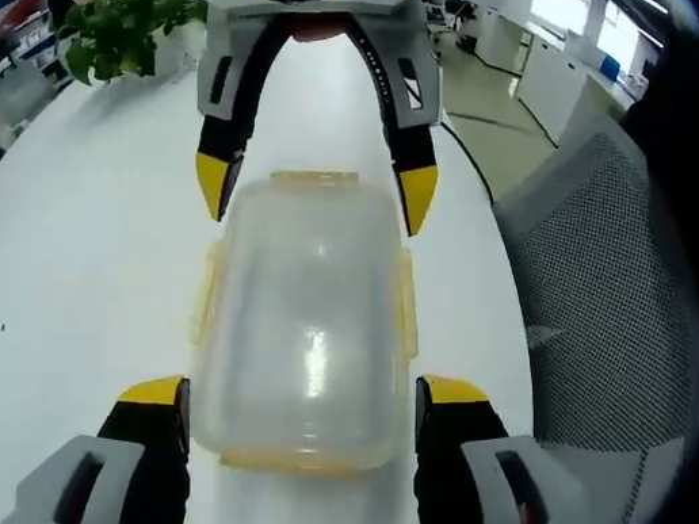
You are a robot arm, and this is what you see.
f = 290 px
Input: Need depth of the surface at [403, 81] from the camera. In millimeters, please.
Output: 111 mm
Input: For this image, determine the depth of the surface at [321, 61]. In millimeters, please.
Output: 450 mm
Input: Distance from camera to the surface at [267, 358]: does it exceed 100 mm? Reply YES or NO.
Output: YES
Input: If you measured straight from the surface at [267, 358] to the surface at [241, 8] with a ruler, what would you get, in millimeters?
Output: 214 mm
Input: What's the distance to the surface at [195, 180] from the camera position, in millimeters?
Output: 276 mm
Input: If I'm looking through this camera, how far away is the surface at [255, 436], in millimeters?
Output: 166 mm
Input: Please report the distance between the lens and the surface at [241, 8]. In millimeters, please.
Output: 80 mm
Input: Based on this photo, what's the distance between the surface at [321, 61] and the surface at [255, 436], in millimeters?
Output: 580 mm
